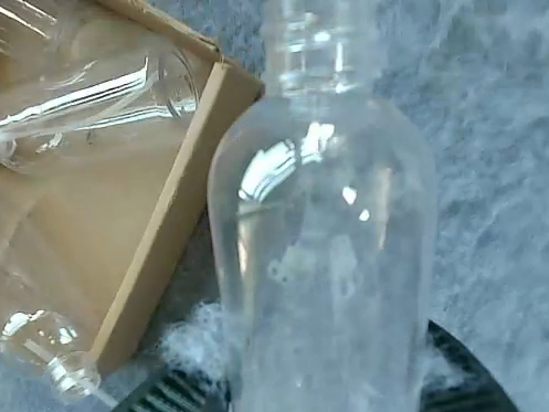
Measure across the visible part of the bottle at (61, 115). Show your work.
Physical size: about 4.4 cm
Edges: (50, 72), (75, 165)
Apparent size = sqrt((75 - 50)^2 + (165 - 72)^2) = 96 px
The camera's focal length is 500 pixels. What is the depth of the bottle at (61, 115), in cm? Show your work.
Distance = focal length * physical size / apparent size = 500 * 4.4 / 96 = 22.9 cm
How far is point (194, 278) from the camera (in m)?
0.234
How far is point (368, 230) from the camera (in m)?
0.114
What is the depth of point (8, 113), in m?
0.241
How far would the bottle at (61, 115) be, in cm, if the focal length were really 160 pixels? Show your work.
Distance = focal length * physical size / apparent size = 160 * 4.4 / 96 = 7.3 cm
